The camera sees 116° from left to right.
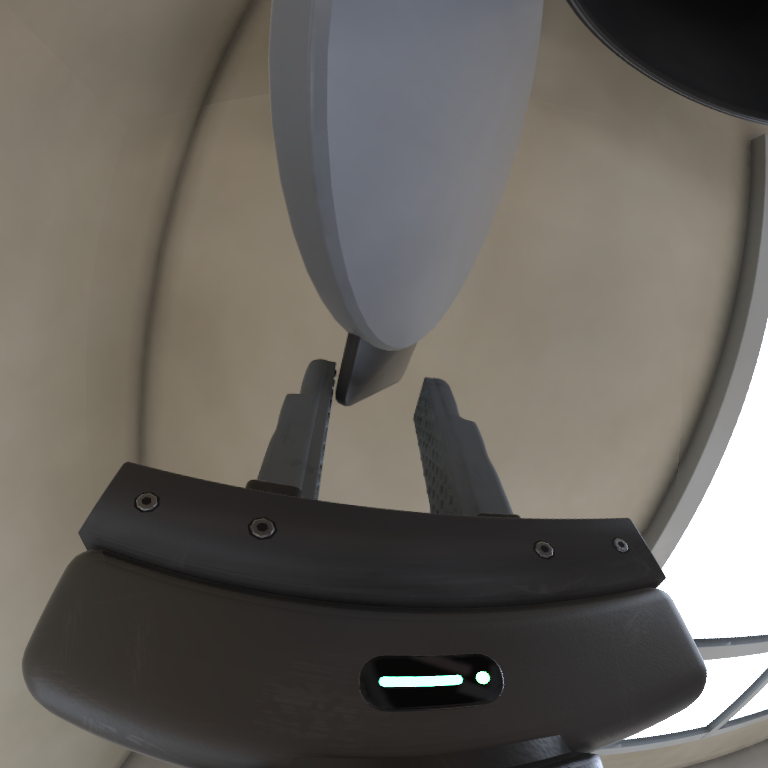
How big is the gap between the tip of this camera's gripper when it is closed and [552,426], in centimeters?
31.1

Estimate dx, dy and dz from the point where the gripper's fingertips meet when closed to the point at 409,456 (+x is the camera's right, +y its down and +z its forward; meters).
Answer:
(0.032, 0.080, 0.276)

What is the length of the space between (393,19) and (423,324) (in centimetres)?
12.5

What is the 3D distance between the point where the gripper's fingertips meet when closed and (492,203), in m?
0.146

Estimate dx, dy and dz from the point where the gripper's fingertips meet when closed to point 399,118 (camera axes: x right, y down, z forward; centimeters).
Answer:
(0.6, -6.0, -8.4)

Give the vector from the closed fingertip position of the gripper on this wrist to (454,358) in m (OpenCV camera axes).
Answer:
(0.078, -0.030, 0.245)

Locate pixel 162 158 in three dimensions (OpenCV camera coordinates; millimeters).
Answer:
(-276, -281, 359)

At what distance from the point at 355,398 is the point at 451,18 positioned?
0.401ft

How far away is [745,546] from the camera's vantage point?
1.198ft

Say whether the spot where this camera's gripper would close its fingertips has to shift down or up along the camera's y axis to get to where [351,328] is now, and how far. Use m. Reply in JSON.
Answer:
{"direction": "up", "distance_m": 0.018}

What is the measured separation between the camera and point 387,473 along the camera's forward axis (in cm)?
43.8

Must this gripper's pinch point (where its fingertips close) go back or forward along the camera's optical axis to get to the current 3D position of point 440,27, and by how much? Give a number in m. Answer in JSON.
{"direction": "back", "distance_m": 0.091}

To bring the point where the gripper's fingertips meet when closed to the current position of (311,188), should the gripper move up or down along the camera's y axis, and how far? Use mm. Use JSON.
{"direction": "up", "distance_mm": 37}

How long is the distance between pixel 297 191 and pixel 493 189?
0.177 meters

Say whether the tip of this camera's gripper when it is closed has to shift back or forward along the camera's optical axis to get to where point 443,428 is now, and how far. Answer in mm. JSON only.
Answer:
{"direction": "back", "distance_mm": 34}

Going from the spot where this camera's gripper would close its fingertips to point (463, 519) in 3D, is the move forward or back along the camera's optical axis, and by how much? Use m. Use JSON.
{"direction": "back", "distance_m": 0.086}

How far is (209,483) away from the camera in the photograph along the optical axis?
6.1 cm

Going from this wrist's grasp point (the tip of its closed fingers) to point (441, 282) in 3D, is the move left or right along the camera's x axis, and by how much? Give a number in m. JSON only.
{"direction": "right", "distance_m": 0.029}

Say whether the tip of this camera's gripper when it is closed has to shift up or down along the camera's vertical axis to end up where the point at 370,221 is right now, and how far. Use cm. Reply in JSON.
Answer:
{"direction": "up", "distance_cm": 3.9}

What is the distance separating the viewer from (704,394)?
352 millimetres
